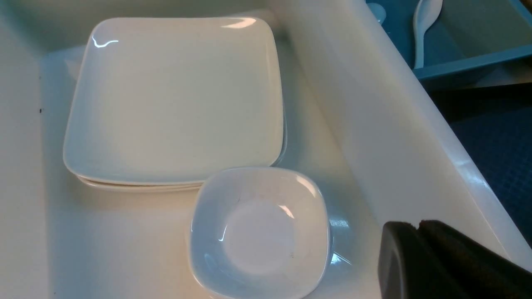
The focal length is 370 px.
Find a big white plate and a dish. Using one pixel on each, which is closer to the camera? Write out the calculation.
Big white plate: pixel (176, 118), depth ~ 44.7 cm
Dish: pixel (259, 242), depth ~ 36.5 cm
Compare the depths: 36.5 < 44.7
Answer: dish
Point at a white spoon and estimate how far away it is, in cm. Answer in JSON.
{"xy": [425, 17], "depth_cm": 53.0}
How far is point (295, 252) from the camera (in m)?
0.360
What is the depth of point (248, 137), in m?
0.436
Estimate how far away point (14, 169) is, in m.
0.379
